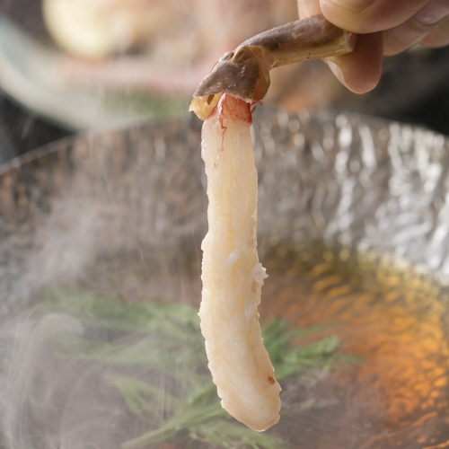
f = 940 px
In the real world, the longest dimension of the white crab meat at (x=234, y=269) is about 0.092 metres.
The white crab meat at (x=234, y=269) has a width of 0.017 metres.
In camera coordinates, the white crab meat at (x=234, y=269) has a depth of 0.258 metres.
